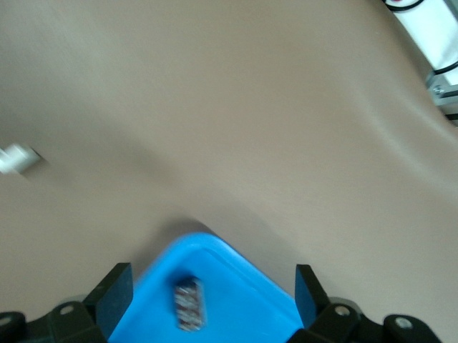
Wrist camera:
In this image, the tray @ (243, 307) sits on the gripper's right.
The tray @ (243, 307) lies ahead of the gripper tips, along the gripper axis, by 14.6 cm.
